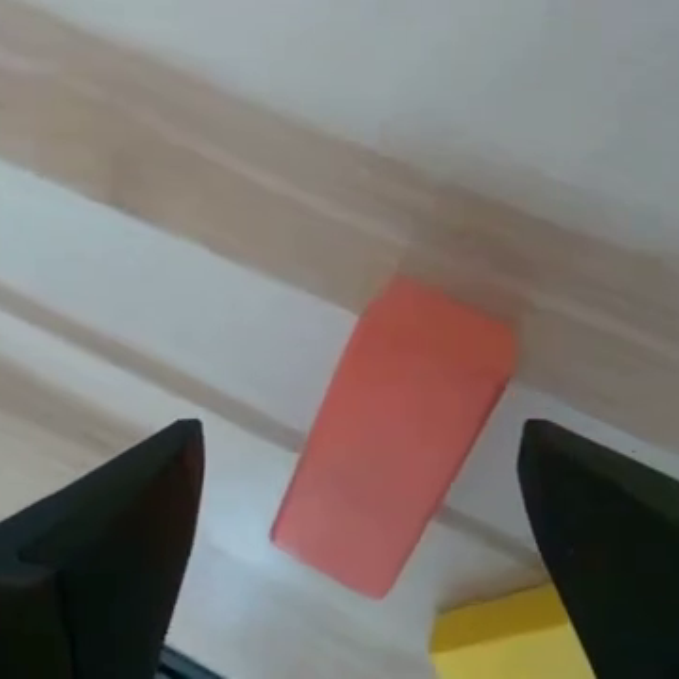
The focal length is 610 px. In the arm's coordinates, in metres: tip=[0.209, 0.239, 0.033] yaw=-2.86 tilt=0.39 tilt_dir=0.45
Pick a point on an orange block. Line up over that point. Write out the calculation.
Orange block: pixel (423, 374)
Where the gripper would land: (383, 416)
Error right in the picture ≈ 0.007 m
Error up in the picture ≈ 0.009 m
Picture right, in the arm's axes = (cos(yaw), sin(yaw)) = (cos(-2.86), sin(-2.86)) = (-0.961, -0.278)
Picture up, in the arm's axes = (-sin(yaw), cos(yaw)) = (0.278, -0.961)
Move = error right · picture right + error up · picture up = 0.007 · (-0.961, -0.278) + 0.009 · (0.278, -0.961) = (-0.004, -0.011) m
New position = tip + move = (0.209, 0.239) + (-0.004, -0.011) = (0.205, 0.228) m
Length of the move = √((-0.004)² + (-0.011)²) = 0.012 m
Lined up already (within 0.02 m)? 0.012 < 0.02, so yes
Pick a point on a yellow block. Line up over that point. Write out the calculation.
Yellow block: pixel (508, 638)
Where the gripper would land: (383, 416)
Error right in the picture ≈ 0.031 m
Error up in the picture ≈ -0.066 m
Picture right, in the arm's axes = (cos(yaw), sin(yaw)) = (cos(-2.86), sin(-2.86)) = (-0.961, -0.278)
Picture up, in the arm's axes = (-sin(yaw), cos(yaw)) = (0.278, -0.961)
Move = error right · picture right + error up · picture up = 0.031 · (-0.961, -0.278) + (-0.066) · (0.278, -0.961) = (-0.048, 0.055) m
New position = tip + move = (0.209, 0.239) + (-0.048, 0.055) = (0.161, 0.294) m
Length of the move = √((-0.048)² + 0.055²) = 0.073 m
Lined up already (within 0.02 m)? 0.073 ≥ 0.02, so no
